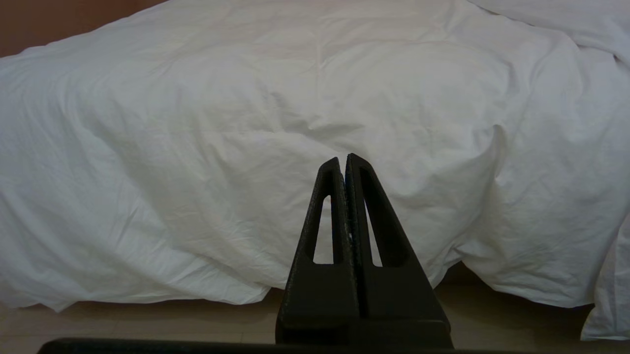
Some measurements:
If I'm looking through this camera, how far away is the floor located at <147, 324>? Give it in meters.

0.827 meters

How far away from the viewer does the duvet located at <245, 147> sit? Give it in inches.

20.7 inches

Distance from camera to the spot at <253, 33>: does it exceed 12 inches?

yep

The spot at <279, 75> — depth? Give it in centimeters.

55.2 centimeters

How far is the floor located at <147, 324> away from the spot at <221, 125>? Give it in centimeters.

61.9 centimeters

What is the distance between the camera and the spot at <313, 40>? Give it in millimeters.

700 millimeters

